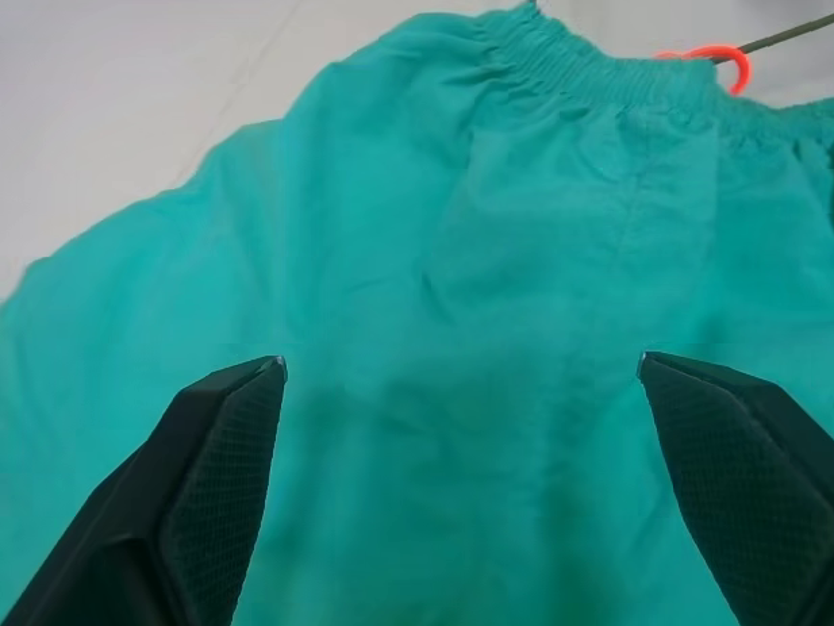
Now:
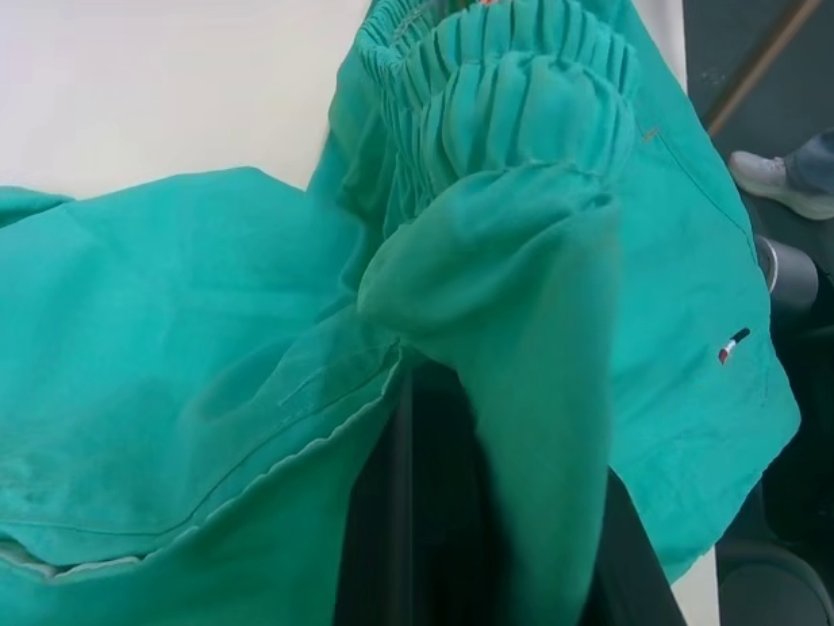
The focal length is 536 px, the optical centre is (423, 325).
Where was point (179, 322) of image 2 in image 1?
[393, 426]
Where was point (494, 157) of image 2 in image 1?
moved
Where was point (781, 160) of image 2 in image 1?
out of view
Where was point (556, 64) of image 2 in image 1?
moved
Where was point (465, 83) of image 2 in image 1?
moved
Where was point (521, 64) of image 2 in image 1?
moved
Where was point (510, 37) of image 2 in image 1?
moved
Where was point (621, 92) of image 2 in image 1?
moved
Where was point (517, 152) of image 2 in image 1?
moved
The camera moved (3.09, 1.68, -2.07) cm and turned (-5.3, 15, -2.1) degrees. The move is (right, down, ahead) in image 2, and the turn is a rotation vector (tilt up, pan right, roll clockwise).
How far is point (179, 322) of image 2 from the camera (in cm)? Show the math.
Match in image 1: (393, 426)
Lens distortion: small
With the camera's turn undone = (393, 426) rotated by (5.3, -15, 2.1) degrees = (245, 375)
Disparity in x = 245 - 179 = 66 px
Pixels from centre = 245 - 423 = -178 px
Depth = (focal length × move right - pixels from centre × move ahead) / disparity = (536 × 3.09 - (-178) × (-2.07)) / 66 = (1656.24 - 368.46) / 66 = 1287.78 / 66 = 19.5 cm
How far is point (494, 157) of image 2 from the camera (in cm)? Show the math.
Match in image 1: it moved, so can't triangulate
Estimated depth ≈ 7.3 cm
